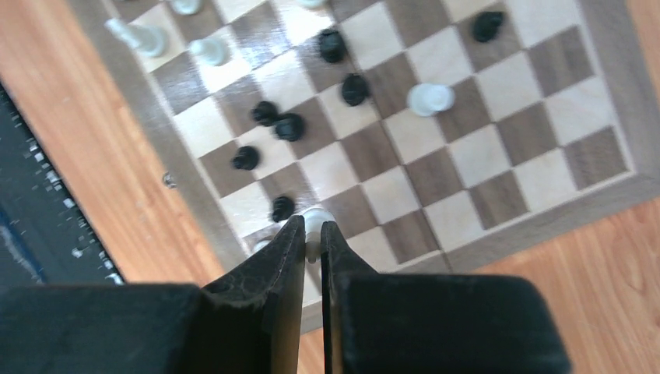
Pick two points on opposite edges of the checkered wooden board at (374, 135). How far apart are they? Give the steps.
True size ≈ 27.0 cm
Edges: (179, 135), (621, 135)
Size in the image = 621 - 179 = 442 px
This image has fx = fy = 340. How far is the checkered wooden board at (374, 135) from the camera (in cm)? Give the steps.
Depth = focal length * true size / size in the image = 340 * 27.0 / 442 = 20.8 cm
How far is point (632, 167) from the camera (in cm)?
19.6
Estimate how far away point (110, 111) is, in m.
0.245
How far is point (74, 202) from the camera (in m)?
0.266
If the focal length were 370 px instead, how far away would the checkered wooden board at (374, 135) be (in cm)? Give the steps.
Depth = focal length * true size / size in the image = 370 * 27.0 / 442 = 22.6 cm
